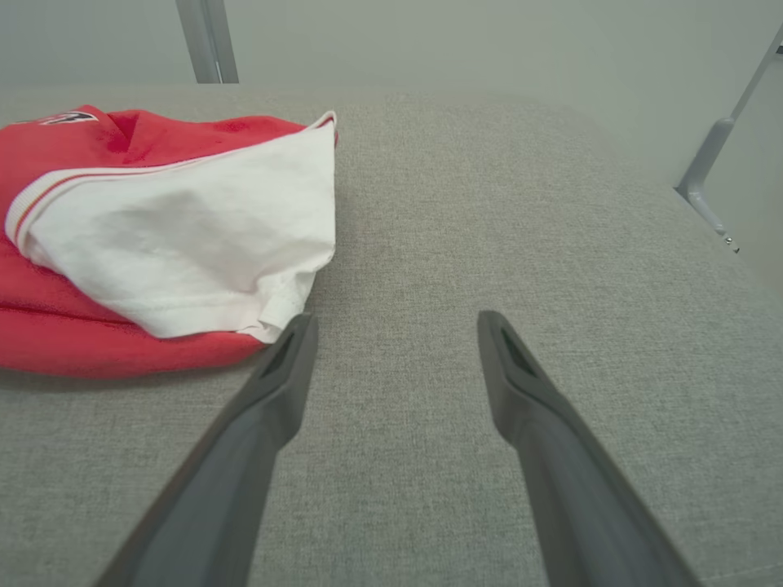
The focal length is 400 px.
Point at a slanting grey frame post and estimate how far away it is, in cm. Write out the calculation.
Position in the image: (203, 43)
Edges: (186, 45), (229, 37)
Apparent size = sqrt((229 - 186)^2 + (45 - 37)^2) = 44 px
True size: about 7.3 cm
Depth = focal length * true size / apparent size = 400 * 7.3 / 44 = 66.4 cm
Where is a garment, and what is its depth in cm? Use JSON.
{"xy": [156, 213], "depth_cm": 15.6}
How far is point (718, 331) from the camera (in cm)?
20.8
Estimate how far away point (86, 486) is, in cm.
14.6
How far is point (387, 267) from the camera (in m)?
0.219
